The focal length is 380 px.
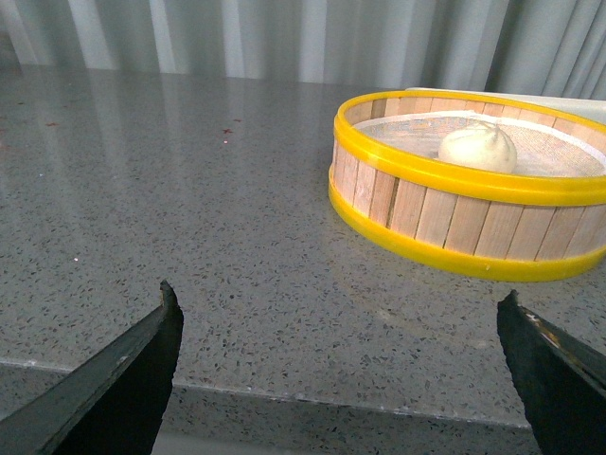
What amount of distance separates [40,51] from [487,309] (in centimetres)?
95.2

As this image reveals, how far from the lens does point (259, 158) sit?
389 millimetres

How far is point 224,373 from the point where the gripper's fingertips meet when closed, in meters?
0.09

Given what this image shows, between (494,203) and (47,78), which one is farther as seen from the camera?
(47,78)

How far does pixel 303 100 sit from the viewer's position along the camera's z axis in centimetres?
64.2

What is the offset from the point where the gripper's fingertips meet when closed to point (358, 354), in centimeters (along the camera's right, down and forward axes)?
(1.7, 3.6, 7.6)

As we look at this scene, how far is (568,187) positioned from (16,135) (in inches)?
20.58

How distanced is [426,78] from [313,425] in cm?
74.3

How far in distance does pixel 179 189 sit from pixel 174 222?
57 mm

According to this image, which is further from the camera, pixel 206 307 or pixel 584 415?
pixel 206 307

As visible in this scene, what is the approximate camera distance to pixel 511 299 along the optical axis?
0.10m

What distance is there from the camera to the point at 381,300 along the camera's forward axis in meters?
0.21

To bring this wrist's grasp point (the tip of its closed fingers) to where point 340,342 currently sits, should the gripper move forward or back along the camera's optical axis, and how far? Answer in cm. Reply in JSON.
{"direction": "forward", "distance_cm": 8.2}

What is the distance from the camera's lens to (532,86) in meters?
0.71

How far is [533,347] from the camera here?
0.279 feet

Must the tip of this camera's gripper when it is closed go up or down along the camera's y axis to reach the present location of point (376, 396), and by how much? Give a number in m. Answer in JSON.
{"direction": "down", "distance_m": 0.048}

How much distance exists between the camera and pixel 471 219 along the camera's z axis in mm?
216

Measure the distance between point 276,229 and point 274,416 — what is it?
5.31 inches

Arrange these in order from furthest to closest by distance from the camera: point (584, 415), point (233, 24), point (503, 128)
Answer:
point (233, 24) → point (503, 128) → point (584, 415)

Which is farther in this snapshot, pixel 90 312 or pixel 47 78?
pixel 47 78

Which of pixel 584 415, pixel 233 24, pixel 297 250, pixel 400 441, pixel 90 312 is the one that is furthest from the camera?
pixel 233 24

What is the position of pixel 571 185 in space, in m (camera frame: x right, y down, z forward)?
(0.142, -0.025, 0.198)

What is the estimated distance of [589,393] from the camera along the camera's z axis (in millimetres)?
72

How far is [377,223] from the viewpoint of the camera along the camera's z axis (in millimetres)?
252

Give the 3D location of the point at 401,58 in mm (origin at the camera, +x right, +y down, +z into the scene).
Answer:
(185, -329, 707)

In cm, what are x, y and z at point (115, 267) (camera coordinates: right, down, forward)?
(-11.2, 2.1, 22.5)
